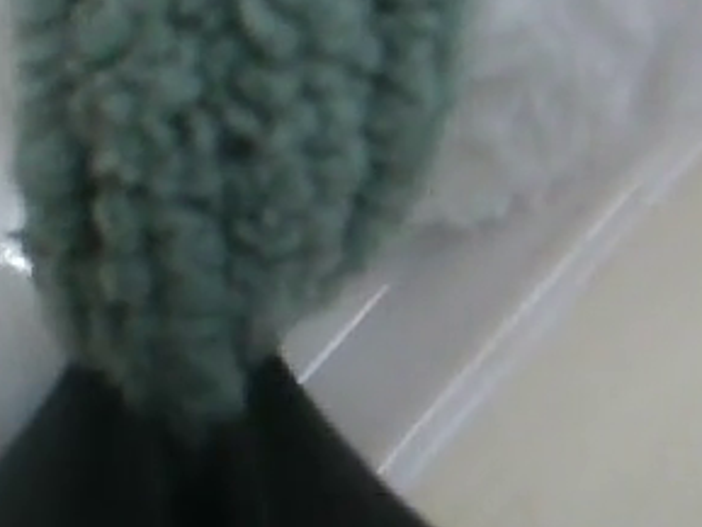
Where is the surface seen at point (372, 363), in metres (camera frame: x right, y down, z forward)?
(0.003, 0.016, 0.200)

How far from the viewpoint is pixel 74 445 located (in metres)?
0.09

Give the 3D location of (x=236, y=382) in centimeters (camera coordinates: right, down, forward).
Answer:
(-0.9, 1.0, 9.7)

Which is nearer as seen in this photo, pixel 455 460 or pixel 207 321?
pixel 207 321

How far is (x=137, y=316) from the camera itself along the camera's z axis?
0.281 ft

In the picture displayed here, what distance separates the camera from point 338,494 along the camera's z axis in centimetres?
8.6

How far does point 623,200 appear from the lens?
0.21 metres

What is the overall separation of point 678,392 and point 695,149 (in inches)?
1.63

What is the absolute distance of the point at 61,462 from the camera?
8.5cm

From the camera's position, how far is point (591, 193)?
0.21 meters

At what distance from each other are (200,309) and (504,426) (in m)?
0.13

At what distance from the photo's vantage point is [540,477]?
205 mm

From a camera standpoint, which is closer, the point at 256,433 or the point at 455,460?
the point at 256,433

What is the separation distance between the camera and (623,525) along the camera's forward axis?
8.14 inches

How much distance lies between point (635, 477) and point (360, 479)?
0.13m

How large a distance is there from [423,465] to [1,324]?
73 mm

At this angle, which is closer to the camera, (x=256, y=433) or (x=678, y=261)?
(x=256, y=433)
